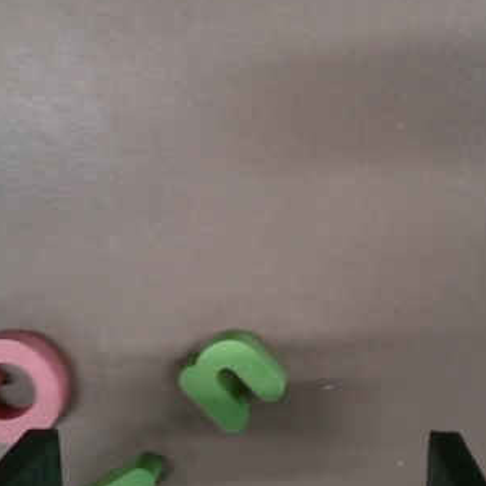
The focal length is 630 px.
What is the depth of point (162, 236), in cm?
17.8
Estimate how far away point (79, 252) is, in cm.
17.9
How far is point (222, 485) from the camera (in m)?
0.193
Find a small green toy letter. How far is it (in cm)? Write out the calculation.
Location: (233, 367)
Edges: (204, 410), (264, 349)
Size in pixels = √((264 − 204)² + (410 − 349)²) = 86 px
True size ≈ 2.5 cm
Depth = focal length × true size ÷ size in pixels = 630 × 2.5 ÷ 86 = 18.3 cm
